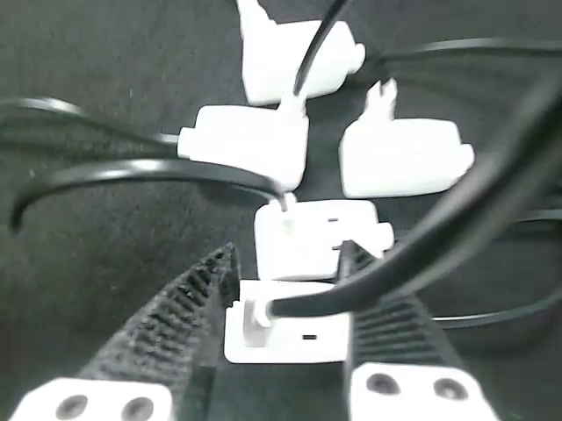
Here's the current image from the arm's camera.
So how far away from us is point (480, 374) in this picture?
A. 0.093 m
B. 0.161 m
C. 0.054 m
B. 0.161 m
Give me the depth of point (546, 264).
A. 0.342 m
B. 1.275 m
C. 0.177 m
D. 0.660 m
C. 0.177 m
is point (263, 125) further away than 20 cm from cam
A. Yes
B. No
B. No
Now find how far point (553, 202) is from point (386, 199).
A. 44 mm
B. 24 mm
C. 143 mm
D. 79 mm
D. 79 mm
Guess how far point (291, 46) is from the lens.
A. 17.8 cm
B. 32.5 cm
A. 17.8 cm
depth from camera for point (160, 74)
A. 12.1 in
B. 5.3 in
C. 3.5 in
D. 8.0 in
D. 8.0 in
